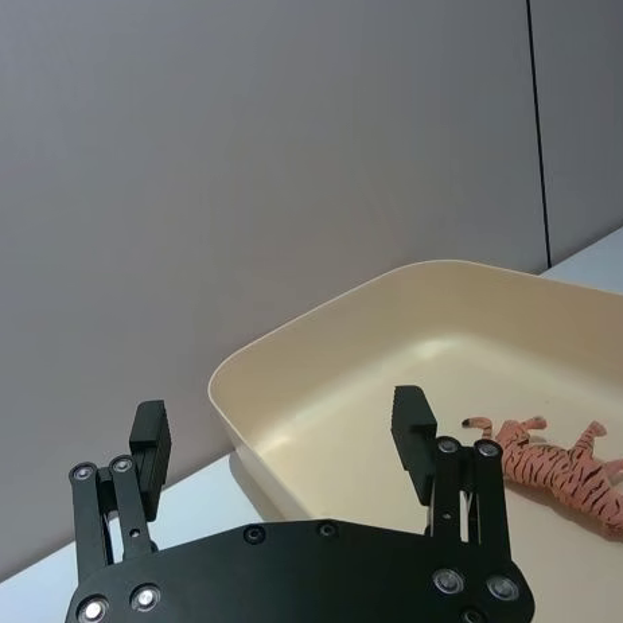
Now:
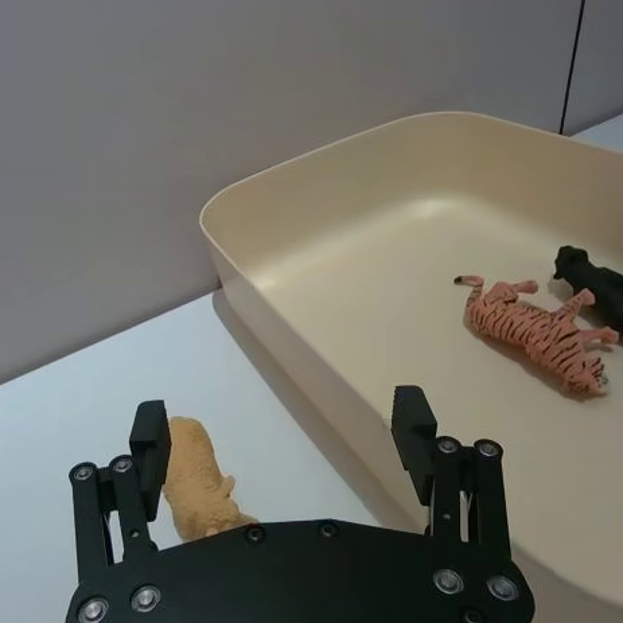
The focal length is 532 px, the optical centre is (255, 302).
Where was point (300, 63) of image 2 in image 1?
[289, 235]
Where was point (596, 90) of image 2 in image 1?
[573, 219]
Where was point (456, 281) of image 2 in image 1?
[464, 425]
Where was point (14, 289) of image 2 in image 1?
[31, 475]
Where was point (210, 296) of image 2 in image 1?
[226, 458]
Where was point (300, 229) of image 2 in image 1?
[308, 384]
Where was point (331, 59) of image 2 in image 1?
[317, 228]
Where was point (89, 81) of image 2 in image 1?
[98, 276]
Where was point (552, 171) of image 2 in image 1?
[542, 305]
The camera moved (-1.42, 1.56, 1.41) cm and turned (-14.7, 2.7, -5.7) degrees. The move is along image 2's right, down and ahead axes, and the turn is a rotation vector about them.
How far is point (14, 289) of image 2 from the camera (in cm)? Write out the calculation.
Same point in image 1: (31, 475)
Lens distortion: small
Without the rotation = (31, 475) rotated by (14.7, -2.7, 5.7) degrees = (2, 312)
Parallax in y = 312 - 289 = 23 px
Pixels from centre = 312 - 302 = 10 px
Depth = (focal length * move down - pixels from centre * move ahead) / parallax = (532 * 1.56 - 10 * 1.41) / 23 = (829.92 - 14.1) / 23 = 815.82 / 23 = 35.5 cm
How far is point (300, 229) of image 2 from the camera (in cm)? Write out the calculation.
Same point in image 1: (308, 384)
Lens distortion: small
Without the rotation = (308, 384) rotated by (14.7, -2.7, 5.7) degrees = (281, 250)
Parallax in y = 250 - 229 = 21 px
Pixels from centre = 250 - 302 = -52 px
Depth = (focal length * move down - pixels from centre * move ahead) / parallax = (532 * 1.56 - (-52) * 1.41) / 21 = (829.92 - (-73.32)) / 21 = 903.24 / 21 = 43.0 cm
